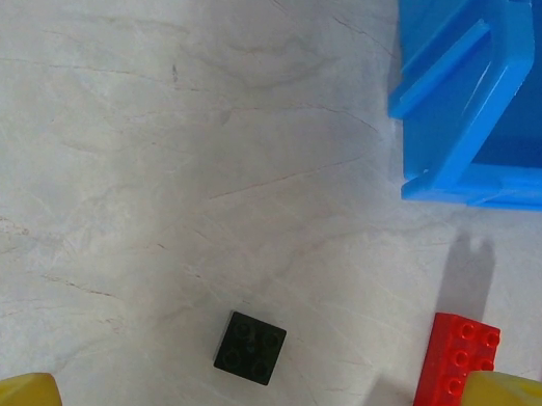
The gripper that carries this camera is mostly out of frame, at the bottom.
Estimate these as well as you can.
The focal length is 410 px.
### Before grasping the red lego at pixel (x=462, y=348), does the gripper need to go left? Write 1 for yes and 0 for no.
0

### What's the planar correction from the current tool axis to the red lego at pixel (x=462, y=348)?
It's 0.118 m right and 0.086 m down in the gripper's frame.

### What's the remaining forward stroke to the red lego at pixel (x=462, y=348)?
Around 0.114 m forward.

